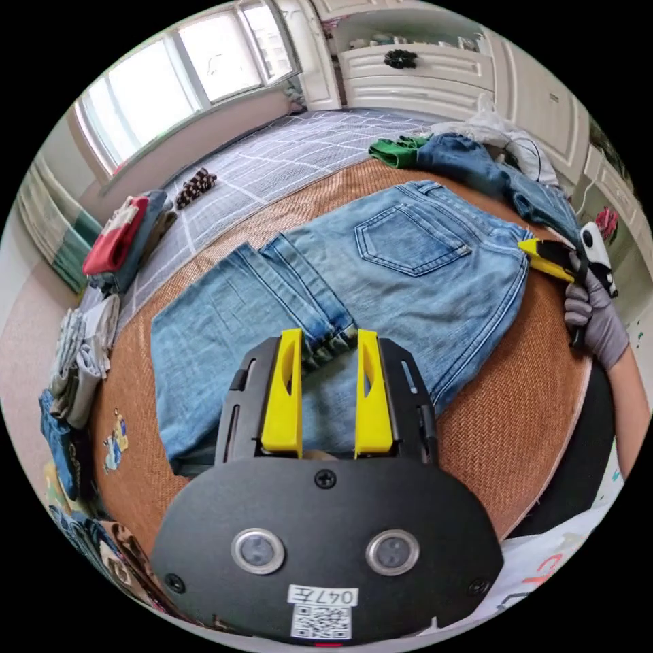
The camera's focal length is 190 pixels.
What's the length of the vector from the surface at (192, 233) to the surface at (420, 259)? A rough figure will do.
Best guess: 82 cm.

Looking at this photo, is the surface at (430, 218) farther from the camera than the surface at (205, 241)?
No

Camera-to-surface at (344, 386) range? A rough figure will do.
Maybe 25 cm.

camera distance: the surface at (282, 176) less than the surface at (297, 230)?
No

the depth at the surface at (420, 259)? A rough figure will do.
The depth is 35 cm.

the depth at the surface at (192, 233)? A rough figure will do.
Close to 60 cm.

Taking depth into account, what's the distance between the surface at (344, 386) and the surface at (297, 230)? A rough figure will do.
approx 37 cm

